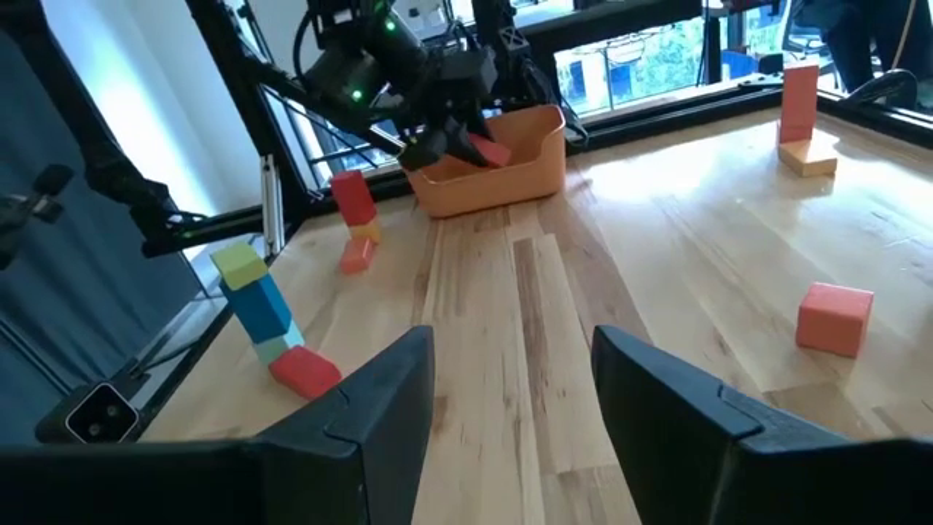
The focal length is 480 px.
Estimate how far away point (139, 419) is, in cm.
38.4
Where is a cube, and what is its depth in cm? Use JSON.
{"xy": [257, 301], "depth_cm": 37.9}
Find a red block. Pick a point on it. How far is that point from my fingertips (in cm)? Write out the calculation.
Where the fingertips would meet: pixel (522, 344), depth ≈ 10.9 cm
Red block: pixel (302, 371), depth ≈ 37.4 cm
Forward = object depth - fingertip depth = 37.4 - 10.9 = 26.5 cm
Right of the fingertips ≈ -14.8 cm
Down from the fingertips ≈ 6.6 cm
Straight-line distance = √(forward² + right² + down²) = √(26.5² + (-14.8)² + 6.6²) = 31.1 cm
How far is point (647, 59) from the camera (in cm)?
325.8
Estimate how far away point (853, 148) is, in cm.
49.5
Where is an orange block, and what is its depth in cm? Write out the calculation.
Location: (834, 312)
Edges: (826, 350), (839, 286)
Apparent span = √((839 - 826)² + (350 - 286)²) = 65 px
Actual span ≈ 3.9 cm
Distance from the camera = focal length × actual span / apparent span = 480 × 3.9 / 65 = 28.8 cm
